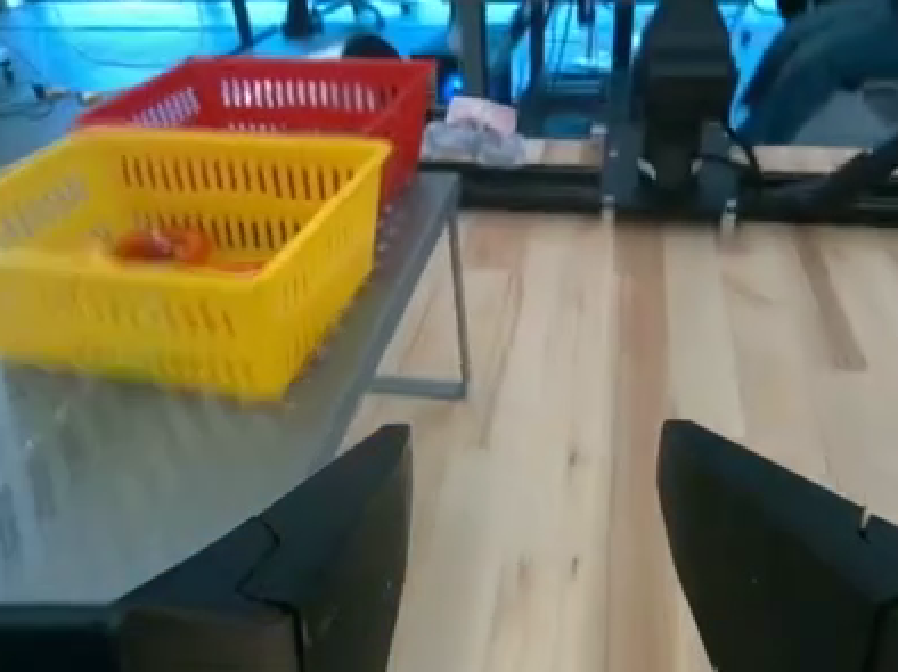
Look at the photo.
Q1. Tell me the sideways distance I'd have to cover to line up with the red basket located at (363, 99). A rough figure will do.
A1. left 7cm

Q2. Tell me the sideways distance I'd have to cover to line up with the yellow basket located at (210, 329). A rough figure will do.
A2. left 10cm

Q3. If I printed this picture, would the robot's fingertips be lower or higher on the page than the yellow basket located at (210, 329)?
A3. lower

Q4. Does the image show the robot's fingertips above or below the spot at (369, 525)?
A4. above

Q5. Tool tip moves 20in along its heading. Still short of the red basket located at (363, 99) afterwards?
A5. no

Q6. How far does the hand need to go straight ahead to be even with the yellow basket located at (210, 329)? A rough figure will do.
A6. 12cm

